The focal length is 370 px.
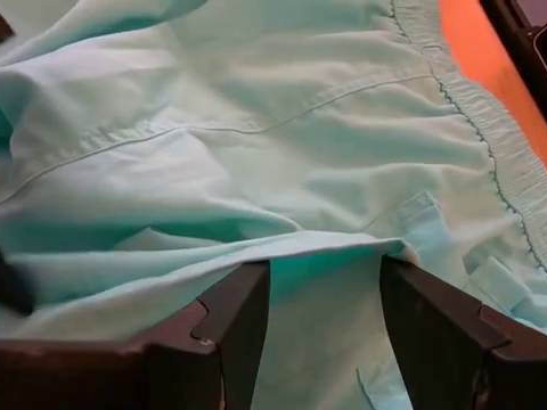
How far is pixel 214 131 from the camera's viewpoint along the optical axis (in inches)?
8.21

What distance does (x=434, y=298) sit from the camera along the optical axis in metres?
0.074

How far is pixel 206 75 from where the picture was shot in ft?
0.749

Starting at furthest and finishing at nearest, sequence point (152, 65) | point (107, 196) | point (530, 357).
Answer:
point (152, 65) > point (107, 196) > point (530, 357)

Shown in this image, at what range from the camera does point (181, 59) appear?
227mm

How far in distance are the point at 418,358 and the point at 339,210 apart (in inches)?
4.94

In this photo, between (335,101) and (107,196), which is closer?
(107,196)

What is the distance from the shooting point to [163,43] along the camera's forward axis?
22.5 centimetres

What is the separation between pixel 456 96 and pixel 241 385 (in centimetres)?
23.2

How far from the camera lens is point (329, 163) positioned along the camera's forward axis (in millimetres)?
217

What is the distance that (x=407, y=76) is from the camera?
0.238m

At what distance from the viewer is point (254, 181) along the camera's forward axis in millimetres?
201

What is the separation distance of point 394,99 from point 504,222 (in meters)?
0.098

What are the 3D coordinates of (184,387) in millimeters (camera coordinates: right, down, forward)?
(-11, 22, 45)

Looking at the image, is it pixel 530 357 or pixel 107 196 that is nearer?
pixel 530 357

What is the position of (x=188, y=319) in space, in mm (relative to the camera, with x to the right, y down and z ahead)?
(-15, 21, 67)

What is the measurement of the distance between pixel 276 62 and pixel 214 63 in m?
0.039

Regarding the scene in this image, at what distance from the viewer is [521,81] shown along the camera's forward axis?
27.9 centimetres

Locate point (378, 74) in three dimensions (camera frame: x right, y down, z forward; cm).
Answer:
(6.8, -8.4, 23.6)

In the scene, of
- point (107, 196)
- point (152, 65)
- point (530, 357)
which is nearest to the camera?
point (530, 357)

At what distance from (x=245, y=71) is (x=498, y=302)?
197 mm

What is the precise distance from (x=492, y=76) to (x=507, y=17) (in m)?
0.060

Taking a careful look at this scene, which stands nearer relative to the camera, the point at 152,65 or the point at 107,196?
the point at 107,196
